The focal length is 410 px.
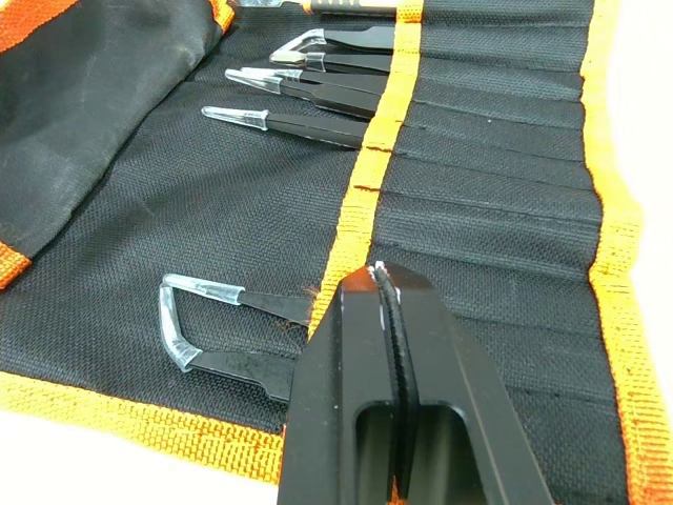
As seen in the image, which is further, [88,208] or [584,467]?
[88,208]

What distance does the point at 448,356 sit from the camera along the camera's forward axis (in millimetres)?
63

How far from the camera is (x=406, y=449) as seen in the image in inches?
2.38

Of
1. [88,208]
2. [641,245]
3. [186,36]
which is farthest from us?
[186,36]

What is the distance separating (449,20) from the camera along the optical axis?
0.525 ft

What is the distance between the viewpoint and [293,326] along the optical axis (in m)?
0.103

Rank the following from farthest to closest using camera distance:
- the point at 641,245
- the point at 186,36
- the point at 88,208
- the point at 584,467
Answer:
the point at 186,36 > the point at 88,208 > the point at 641,245 > the point at 584,467

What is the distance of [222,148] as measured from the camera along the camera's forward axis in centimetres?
14.2

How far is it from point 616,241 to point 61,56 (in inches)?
8.26

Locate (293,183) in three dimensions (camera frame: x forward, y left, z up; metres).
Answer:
(0.127, 0.013, 0.020)

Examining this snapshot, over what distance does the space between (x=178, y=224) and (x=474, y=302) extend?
3.43 inches

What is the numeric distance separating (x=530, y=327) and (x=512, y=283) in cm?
1.3

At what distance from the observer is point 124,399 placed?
0.093m

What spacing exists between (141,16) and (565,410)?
21.1cm

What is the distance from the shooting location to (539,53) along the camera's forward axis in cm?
15.3

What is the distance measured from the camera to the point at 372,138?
132 mm

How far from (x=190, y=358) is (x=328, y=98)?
9.8 centimetres

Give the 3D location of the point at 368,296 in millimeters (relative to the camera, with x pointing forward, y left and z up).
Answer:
(75, -6, -9)

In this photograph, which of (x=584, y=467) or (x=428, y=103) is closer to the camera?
(x=584, y=467)

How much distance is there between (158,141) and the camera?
14.4 cm

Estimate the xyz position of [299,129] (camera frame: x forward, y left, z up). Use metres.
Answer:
(0.137, 0.013, 0.039)

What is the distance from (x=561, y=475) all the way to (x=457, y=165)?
0.084 meters

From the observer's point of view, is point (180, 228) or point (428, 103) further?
point (428, 103)
